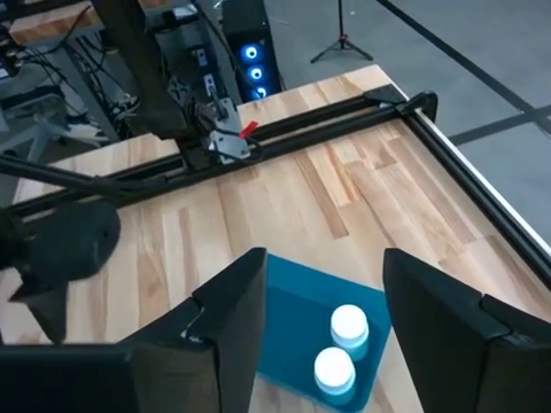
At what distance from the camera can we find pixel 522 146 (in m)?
1.699

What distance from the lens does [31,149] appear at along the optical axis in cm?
199.4

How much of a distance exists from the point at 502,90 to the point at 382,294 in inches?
83.01

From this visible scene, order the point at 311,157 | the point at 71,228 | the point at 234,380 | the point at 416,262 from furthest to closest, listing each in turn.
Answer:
the point at 311,157, the point at 71,228, the point at 416,262, the point at 234,380

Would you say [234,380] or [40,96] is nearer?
[234,380]

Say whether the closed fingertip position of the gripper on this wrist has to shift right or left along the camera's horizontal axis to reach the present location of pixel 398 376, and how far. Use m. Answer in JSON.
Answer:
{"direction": "right", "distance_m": 0.117}

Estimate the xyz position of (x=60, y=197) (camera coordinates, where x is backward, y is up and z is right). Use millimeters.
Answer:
(-670, 15, -373)

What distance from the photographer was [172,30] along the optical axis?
7.211 feet

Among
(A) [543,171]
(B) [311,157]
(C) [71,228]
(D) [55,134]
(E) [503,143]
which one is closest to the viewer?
(C) [71,228]

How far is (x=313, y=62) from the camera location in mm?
2535

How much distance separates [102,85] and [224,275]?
1819 millimetres

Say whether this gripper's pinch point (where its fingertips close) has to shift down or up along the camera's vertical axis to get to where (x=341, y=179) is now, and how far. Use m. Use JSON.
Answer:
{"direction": "up", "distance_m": 0.061}

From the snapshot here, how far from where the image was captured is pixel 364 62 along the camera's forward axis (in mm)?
2419

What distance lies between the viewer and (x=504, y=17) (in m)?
2.474

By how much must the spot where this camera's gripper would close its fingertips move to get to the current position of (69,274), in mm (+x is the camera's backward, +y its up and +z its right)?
(-146, -27, -153)

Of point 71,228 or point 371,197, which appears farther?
point 371,197

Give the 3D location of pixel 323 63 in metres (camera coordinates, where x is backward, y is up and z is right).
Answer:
(-2.503, 0.965, 0.325)

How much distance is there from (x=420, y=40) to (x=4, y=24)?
2.298 metres

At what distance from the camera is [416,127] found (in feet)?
2.080

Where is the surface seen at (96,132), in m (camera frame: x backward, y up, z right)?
(-2.061, 0.398, -0.956)

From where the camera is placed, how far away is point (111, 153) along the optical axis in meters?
0.754

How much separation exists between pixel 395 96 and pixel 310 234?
326mm

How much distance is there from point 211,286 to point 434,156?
1.935ft

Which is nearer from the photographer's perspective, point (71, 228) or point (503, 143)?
point (71, 228)

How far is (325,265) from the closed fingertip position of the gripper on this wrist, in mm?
405

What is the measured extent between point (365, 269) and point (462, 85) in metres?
2.013

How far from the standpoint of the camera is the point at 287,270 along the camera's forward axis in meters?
0.454
